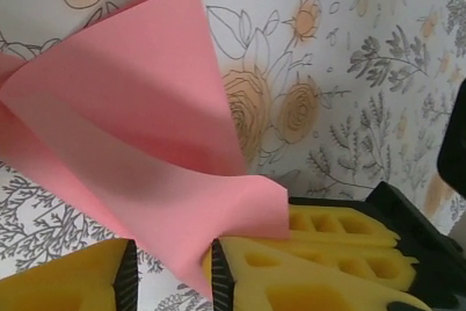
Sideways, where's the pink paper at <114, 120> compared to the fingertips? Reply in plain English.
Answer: Measured sideways from the fingers, the position of the pink paper is 1.6 cm left.
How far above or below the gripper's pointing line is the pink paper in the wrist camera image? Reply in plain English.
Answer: The gripper's vertical error to the pink paper, expressed in its own frame, is 1.0 cm up.
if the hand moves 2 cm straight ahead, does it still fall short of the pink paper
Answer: Yes
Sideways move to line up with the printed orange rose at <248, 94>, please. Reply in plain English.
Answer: The lateral offset of the printed orange rose at <248, 94> from the gripper fingertips is 2.8 cm right.
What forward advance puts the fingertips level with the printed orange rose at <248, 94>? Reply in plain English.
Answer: Ignoring sideways offset, the printed orange rose at <248, 94> is ahead of the fingertips along the tool axis by 8.1 cm.
